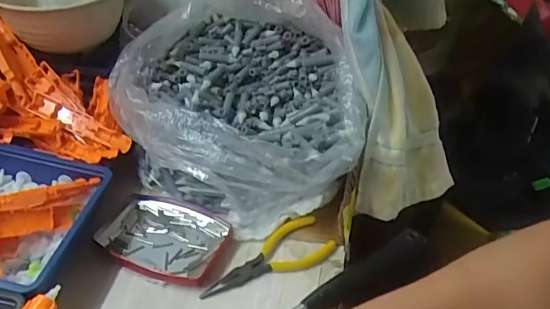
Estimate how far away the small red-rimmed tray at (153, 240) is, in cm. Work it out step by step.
Endpoints: (100, 228), (201, 278)
Real size ≈ 10.9 cm
Size in pixels = sqrt((201 - 100)^2 + (278 - 228)^2) = 113 px
Focal length ≈ 480 px
Depth = focal length * real size / size in pixels = 480 * 10.9 / 113 = 46.3 cm
